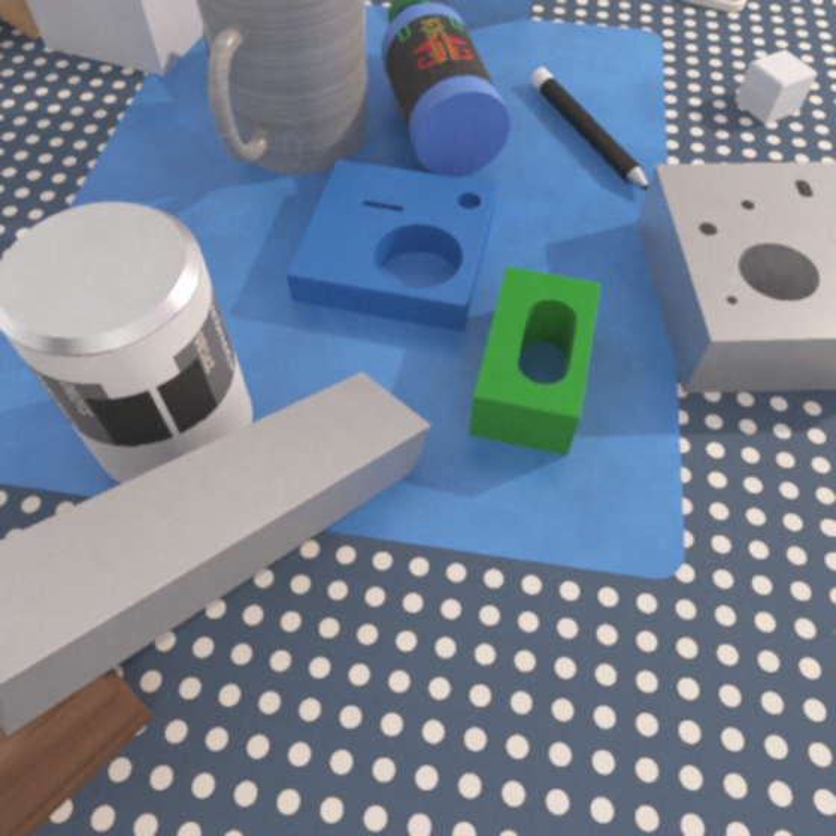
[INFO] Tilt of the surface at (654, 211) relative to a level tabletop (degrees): 90 deg
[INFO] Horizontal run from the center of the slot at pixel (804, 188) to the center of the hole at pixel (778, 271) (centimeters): 7 cm
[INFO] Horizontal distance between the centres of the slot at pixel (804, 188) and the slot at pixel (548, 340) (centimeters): 17 cm
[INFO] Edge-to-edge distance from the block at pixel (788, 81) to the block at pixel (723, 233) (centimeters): 9 cm
